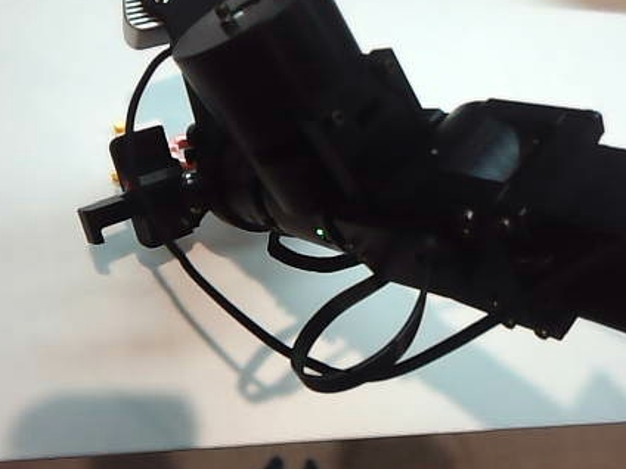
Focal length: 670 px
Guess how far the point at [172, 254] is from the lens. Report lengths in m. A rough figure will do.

0.39 metres

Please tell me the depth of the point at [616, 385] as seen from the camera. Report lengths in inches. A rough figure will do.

17 inches

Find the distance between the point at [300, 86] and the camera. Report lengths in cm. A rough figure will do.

22 centimetres

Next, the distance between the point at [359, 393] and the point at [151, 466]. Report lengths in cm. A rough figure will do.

75 centimetres

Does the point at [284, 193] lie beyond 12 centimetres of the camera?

yes

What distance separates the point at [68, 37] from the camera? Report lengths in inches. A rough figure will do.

18 inches

